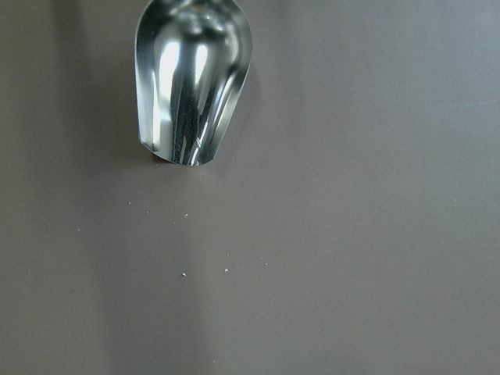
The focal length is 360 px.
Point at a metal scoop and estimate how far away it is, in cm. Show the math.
Pixel: (193, 43)
Opposite edges: (137, 82), (243, 82)
Size in pixels = 243 - 137 = 106 px
True size ≈ 8.9 cm
Distance = focal length · true size / size in pixels = 360 · 8.9 / 106 = 30.2 cm
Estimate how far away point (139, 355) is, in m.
0.339
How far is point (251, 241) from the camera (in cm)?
33.6
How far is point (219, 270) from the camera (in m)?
0.337
